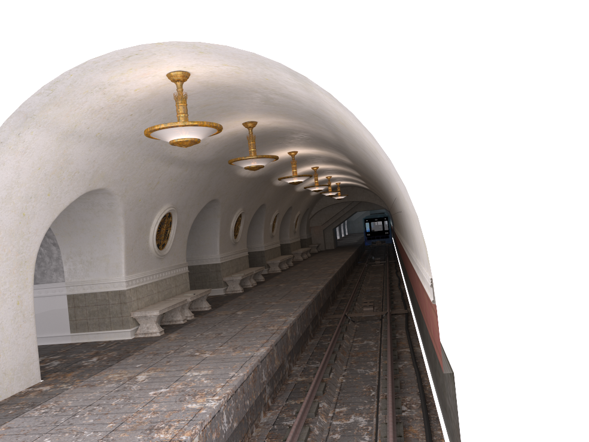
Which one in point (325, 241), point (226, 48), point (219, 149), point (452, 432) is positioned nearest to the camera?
point (226, 48)

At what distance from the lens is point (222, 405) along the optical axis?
604cm

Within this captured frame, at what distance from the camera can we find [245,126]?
10.5 m

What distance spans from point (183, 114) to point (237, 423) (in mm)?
3934

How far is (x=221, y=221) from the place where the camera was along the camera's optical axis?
16300 mm

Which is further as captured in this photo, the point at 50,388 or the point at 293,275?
the point at 293,275

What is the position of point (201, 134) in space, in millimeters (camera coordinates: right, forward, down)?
(-1188, 6765, -1105)

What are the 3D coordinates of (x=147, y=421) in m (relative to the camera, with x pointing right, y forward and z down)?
(-1.54, 5.60, 2.11)

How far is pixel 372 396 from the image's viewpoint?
9.02 m

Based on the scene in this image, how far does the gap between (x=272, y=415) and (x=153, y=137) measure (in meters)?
4.59

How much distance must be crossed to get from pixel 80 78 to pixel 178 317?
669 cm

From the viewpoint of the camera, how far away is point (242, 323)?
10.9 meters

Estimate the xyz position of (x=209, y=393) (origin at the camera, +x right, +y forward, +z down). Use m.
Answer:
(-1.02, 6.36, 2.07)

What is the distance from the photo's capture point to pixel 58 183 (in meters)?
7.78

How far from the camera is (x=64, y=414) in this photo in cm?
611

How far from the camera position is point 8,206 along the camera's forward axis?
700cm

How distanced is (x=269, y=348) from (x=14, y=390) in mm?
3655

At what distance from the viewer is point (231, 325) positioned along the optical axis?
10858 millimetres

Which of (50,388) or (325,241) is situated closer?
(50,388)

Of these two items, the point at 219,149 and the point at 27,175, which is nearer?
the point at 27,175

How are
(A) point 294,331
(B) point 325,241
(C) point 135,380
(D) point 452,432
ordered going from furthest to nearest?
(B) point 325,241 > (A) point 294,331 > (C) point 135,380 > (D) point 452,432

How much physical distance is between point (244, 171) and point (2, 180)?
8.96 metres

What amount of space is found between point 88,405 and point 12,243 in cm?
252
